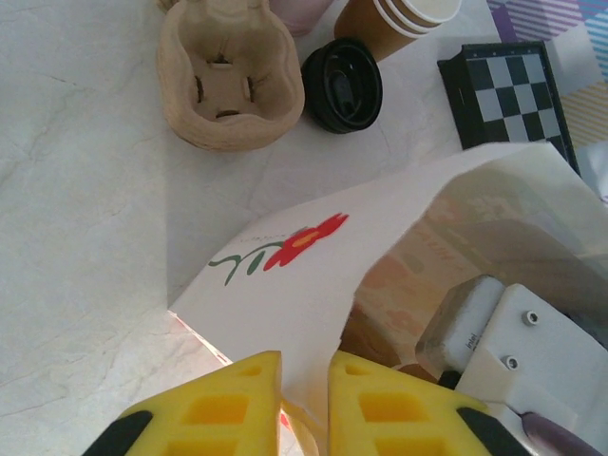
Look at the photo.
Should someone who says the black lid appears left of the gripper in the wrist camera view be corrected?
yes
With col = int(2 * x / width), which index would the paper bag at (x=503, y=211) get, column 1 or column 0?
column 1
Of the two upright gridlines in a rule-of-thirds overlay, which one, right or left, is closer to the paper bag at (x=503, y=211)?
right
